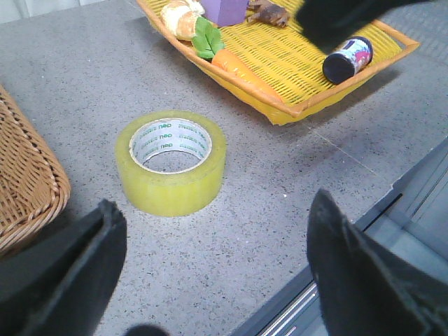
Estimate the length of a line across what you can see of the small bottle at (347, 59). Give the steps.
True size ≈ 8.5 cm
Edge pixels: (326, 77), (370, 42)
Size in pixels = √((370 - 326)² + (77 - 42)²) = 56 px
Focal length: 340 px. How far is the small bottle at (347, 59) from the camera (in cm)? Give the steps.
Depth = focal length · true size / size in pixels = 340 · 8.5 / 56 = 51.6 cm
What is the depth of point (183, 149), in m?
0.41
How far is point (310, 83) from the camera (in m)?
0.51
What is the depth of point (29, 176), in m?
0.32
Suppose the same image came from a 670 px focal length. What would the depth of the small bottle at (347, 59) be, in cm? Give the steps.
Depth = focal length · true size / size in pixels = 670 · 8.5 / 56 = 101.7 cm
